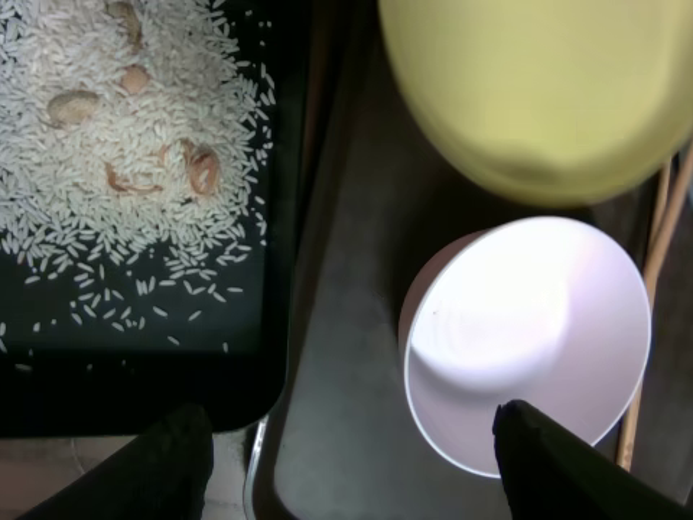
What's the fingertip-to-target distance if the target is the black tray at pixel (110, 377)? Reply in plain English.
Right now, the black tray at pixel (110, 377) is 15.8 cm from the gripper tips.
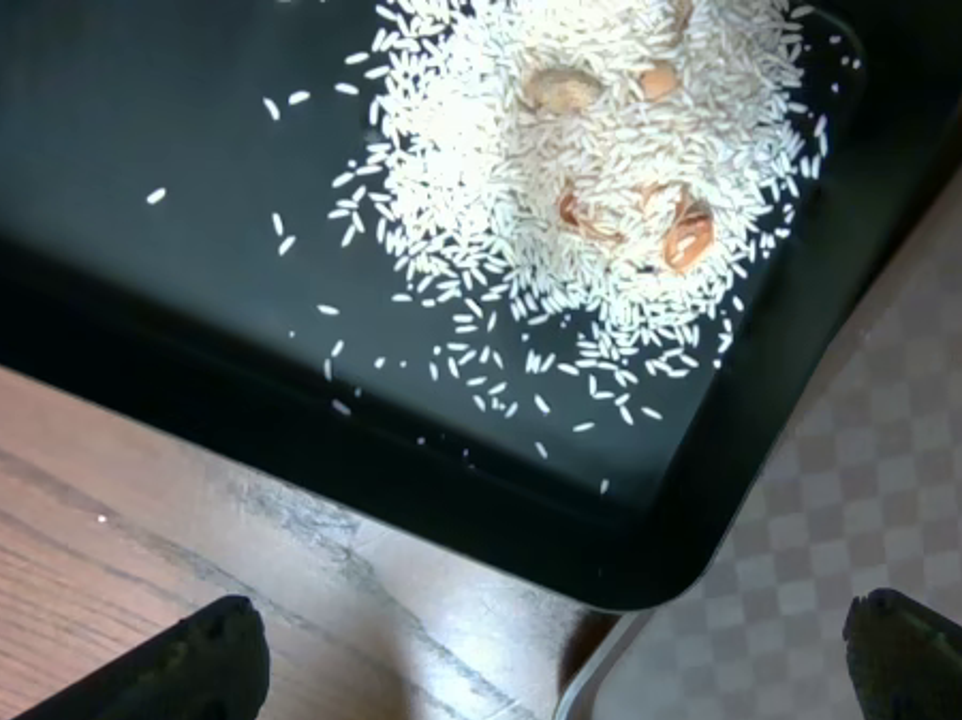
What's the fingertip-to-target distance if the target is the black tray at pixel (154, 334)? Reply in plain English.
Right now, the black tray at pixel (154, 334) is 17.3 cm from the gripper tips.
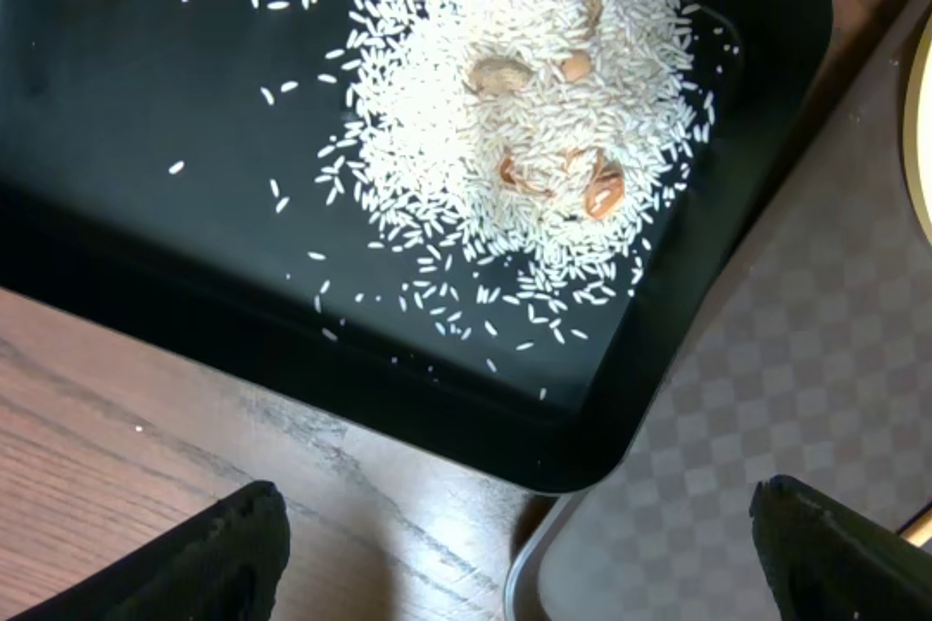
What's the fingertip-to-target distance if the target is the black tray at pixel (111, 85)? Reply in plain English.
Right now, the black tray at pixel (111, 85) is 20.8 cm from the gripper tips.
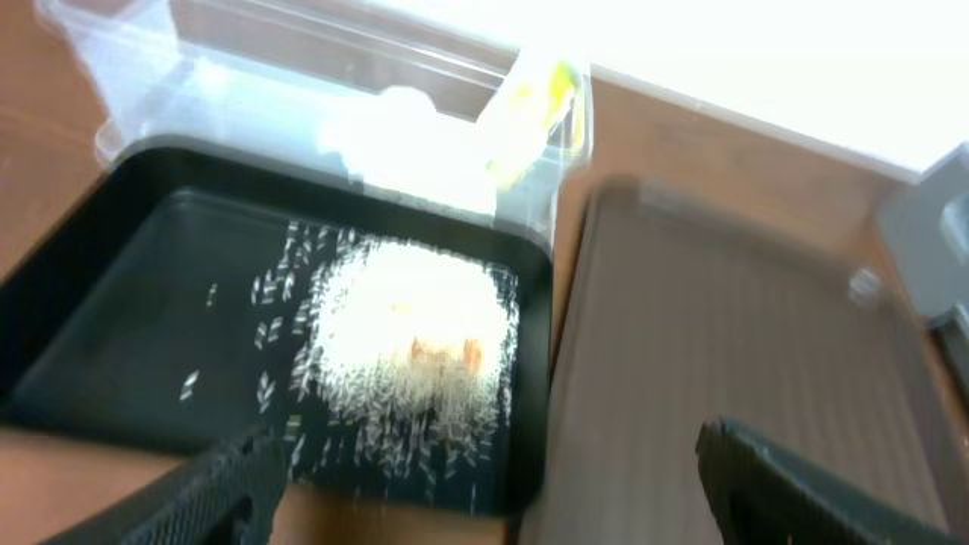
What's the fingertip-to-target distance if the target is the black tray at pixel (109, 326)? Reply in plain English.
Right now, the black tray at pixel (109, 326) is 26.3 cm from the gripper tips.
